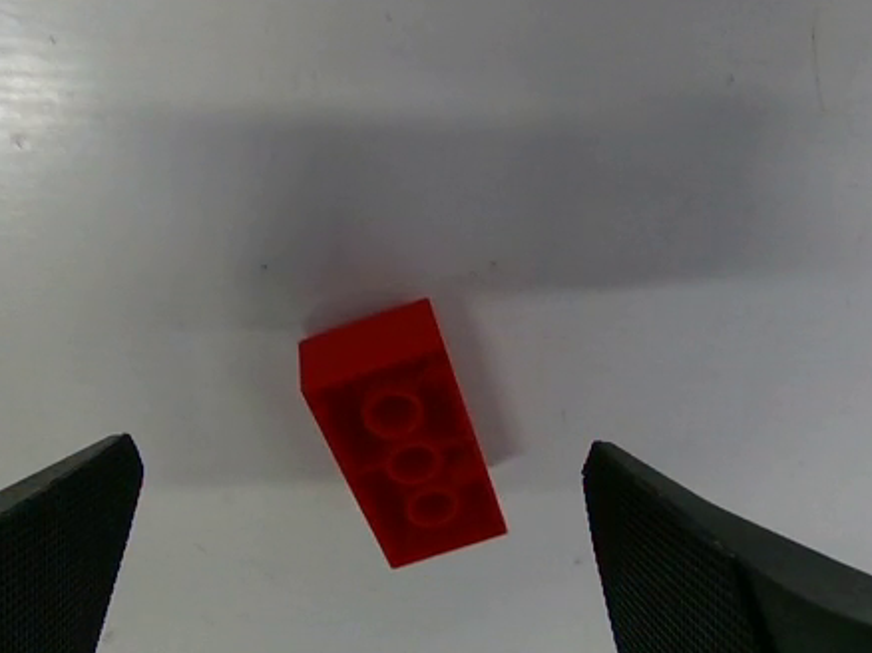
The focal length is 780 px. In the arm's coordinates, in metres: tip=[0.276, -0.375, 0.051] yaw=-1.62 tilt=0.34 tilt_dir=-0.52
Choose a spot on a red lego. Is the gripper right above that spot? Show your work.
Red lego: at (403, 433)
Going straight down, the gripper lands at: (347, 388)
Offset right in the picture: about 0.012 m
Offset up in the picture: about -0.012 m
Picture right, in the arm's axes = (cos(yaw), sin(yaw)) = (cos(-1.62), sin(-1.62)) = (-0.049, -0.999)
Picture up, in the arm's axes = (-sin(yaw), cos(yaw)) = (0.999, -0.049)
Move = offset right * picture right + offset up * picture up = 0.012 * (-0.049, -0.999) + (-0.012) * (0.999, -0.049) = (-0.013, -0.011) m
Target = tip + move = (0.276, -0.375) + (-0.013, -0.011) = (0.263, -0.386) m
Length of the move = sqrt((-0.013)^2 + (-0.011)^2) = 0.017 m
Lined up (within 0.02 m)? 0.017 < 0.02, so yes
